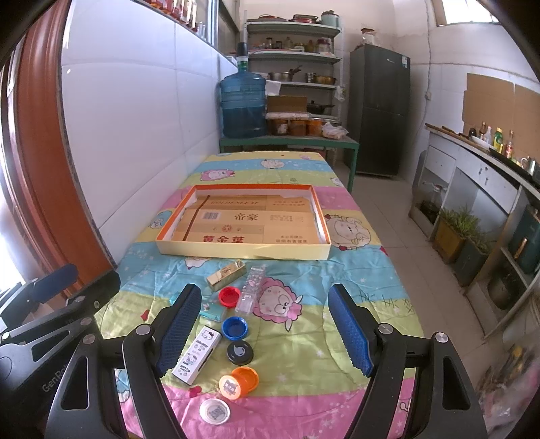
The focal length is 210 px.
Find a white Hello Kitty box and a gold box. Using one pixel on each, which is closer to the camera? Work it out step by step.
White Hello Kitty box: pixel (197, 355), depth ~ 19.9 cm
Gold box: pixel (225, 272), depth ~ 29.7 cm
Comparison: 19.9 < 29.7
Closer: white Hello Kitty box
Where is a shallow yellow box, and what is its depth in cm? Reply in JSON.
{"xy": [243, 252], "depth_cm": 33.1}
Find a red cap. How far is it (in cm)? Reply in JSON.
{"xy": [230, 297], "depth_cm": 27.5}
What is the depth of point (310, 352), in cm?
21.2
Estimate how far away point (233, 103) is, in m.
1.003
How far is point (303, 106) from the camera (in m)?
1.109
